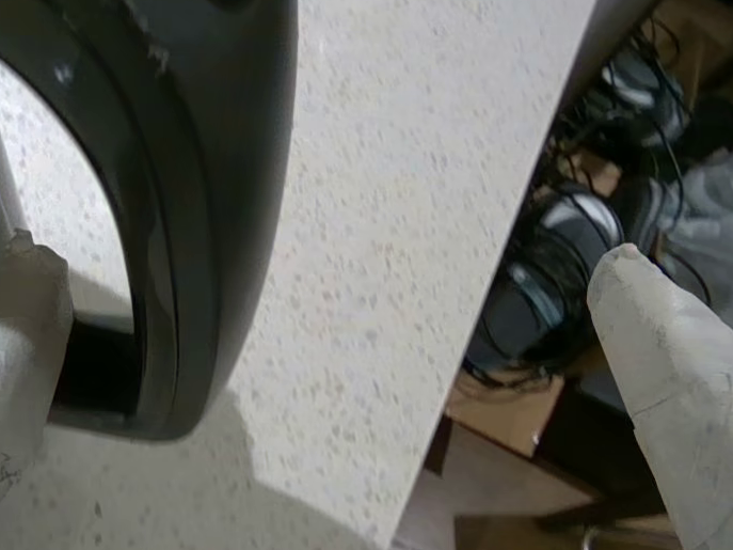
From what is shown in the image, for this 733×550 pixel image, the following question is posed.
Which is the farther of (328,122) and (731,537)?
(328,122)

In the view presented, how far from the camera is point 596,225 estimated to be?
0.959 metres

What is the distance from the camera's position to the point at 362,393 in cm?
26.5

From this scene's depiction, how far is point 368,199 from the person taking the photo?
308 millimetres

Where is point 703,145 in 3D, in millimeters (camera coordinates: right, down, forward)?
(530, -203, 1178)

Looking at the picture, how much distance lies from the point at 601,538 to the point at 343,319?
94.6 cm

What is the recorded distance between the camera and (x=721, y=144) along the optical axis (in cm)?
119.4

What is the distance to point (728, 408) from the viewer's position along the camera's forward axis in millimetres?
92

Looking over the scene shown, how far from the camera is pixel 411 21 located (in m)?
0.371

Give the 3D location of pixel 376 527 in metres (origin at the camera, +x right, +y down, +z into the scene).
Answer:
(0.003, 0.090, 0.243)

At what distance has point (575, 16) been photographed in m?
0.415

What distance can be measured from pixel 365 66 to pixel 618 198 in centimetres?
79.1

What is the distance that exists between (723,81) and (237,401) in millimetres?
1419

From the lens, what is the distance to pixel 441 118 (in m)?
0.345

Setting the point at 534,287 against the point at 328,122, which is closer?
the point at 328,122

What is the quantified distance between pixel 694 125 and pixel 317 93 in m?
0.999

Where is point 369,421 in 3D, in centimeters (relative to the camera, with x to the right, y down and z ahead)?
(0.1, 5.6, 26.1)

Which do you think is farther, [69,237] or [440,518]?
[440,518]

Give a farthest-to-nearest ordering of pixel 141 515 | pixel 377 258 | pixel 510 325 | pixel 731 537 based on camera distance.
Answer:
pixel 510 325 → pixel 377 258 → pixel 141 515 → pixel 731 537

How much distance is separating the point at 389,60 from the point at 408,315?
13.9cm

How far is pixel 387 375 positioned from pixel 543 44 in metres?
0.222

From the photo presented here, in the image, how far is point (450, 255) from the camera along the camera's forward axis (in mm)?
309

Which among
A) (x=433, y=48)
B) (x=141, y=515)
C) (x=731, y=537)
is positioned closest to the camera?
(x=731, y=537)
